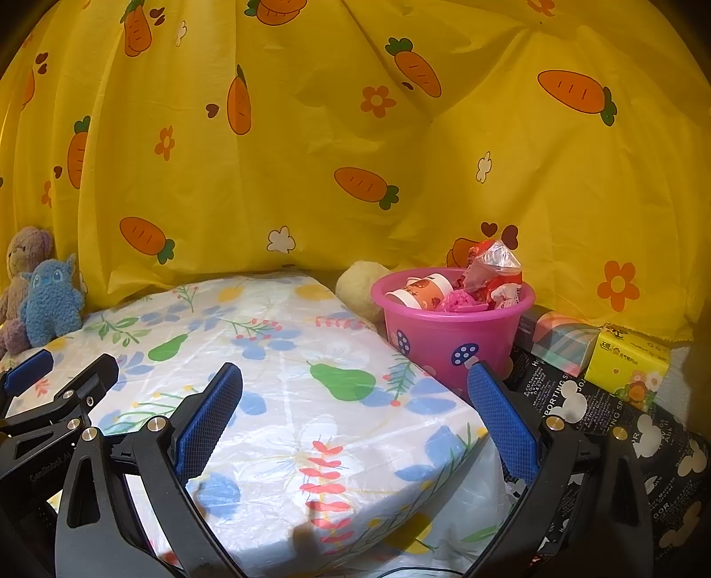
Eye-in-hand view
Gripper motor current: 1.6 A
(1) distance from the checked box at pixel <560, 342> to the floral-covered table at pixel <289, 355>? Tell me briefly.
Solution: approx 426 mm
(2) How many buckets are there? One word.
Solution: One
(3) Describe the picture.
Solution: Black gripper fingers with blue pads are in front of a table with a floral cover, with a pink bucket, soft toys and a yellow carrot-print curtain behind.
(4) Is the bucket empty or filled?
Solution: The bucket is filled with items that rise above its rim.
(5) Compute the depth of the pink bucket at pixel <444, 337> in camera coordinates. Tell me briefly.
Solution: 300 mm, roughly.
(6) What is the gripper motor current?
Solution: 1.6 A
